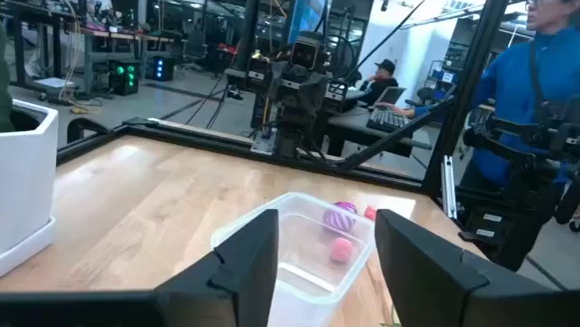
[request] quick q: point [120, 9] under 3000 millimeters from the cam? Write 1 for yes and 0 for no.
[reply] 0
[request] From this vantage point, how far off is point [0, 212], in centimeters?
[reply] Somewhere near 28.6 centimeters.
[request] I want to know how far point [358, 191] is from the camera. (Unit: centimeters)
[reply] About 69.6 centimeters.
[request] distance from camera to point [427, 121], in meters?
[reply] It's 0.739 meters away.
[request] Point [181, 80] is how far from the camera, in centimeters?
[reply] Estimated at 427.9 centimeters.
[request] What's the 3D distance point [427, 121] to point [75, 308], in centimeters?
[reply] About 79.1 centimeters.
